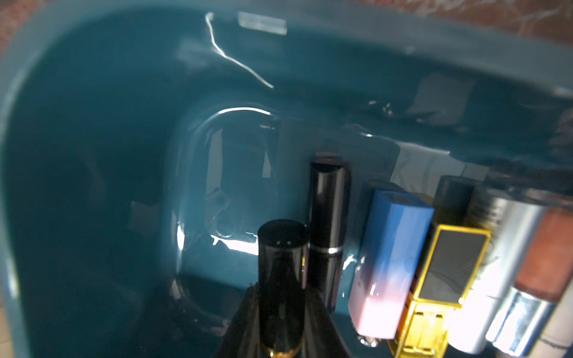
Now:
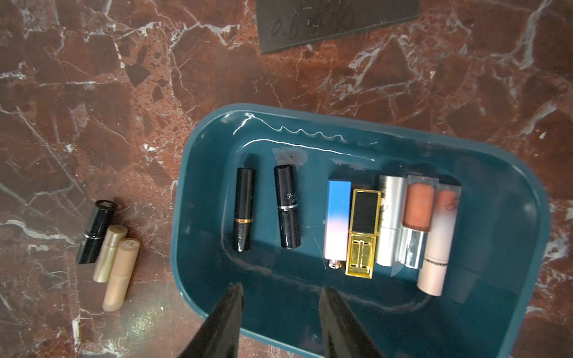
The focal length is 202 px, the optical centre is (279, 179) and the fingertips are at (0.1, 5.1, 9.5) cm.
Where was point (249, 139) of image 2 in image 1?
[220, 105]
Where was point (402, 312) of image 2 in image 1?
out of view
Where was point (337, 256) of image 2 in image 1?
[382, 332]
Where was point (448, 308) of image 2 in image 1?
out of view
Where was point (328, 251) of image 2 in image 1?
[366, 324]
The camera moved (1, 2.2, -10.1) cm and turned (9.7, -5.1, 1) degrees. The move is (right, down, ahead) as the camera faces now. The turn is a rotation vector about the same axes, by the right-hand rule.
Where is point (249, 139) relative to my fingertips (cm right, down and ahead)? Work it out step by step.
Same point in image 1: (220, 105)
Lens distortion: small
With the camera's turn undone = (220, 105) rotated by (-9.7, 5.1, -1) degrees = (240, 144)
Parallax in x = 240 - 249 = -9 px, too small to triangulate
Depth ~ 20.4 cm
Right of the camera ~ -3.0 cm
Down from the camera ~ -3.8 cm
Offset = (right, down, depth) - fingertips = (-3.0, -3.8, 20.4) - (0.1, 5.1, 9.5) = (-3.1, -8.9, 10.9) cm
Is that point where the fingertips would close? no
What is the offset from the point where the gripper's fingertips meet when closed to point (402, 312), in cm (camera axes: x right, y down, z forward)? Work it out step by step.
Same point in image 1: out of view, so can't triangulate
Depth ~ 19.3 cm
Right of the camera ~ 11.8 cm
Down from the camera ~ 11.9 cm
Offset = (right, down, depth) - fingertips = (11.8, 11.9, 19.3) - (0.1, 5.1, 9.5) = (11.7, 6.8, 9.8) cm
Is that point where the fingertips would close? no
